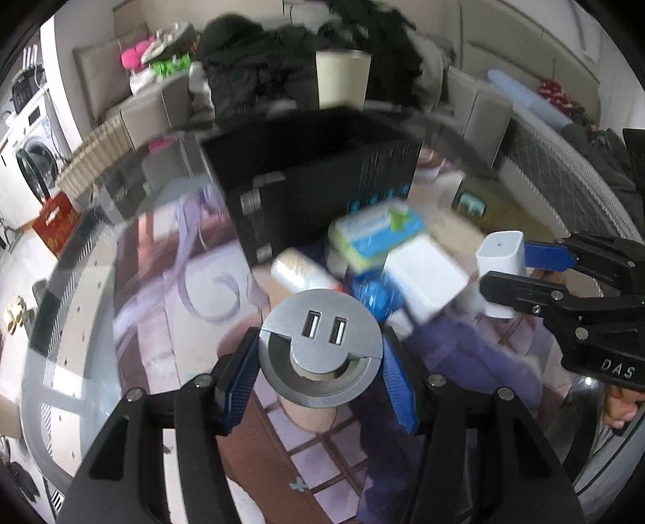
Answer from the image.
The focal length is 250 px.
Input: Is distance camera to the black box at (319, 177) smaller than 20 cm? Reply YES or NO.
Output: YES.
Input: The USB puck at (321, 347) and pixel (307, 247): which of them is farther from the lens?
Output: pixel (307, 247)
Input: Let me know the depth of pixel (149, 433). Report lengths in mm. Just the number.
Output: 50
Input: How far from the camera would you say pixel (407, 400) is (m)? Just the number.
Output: 0.073
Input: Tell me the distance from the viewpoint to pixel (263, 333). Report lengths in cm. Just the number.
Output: 11.0
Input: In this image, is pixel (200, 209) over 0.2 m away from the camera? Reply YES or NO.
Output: YES.
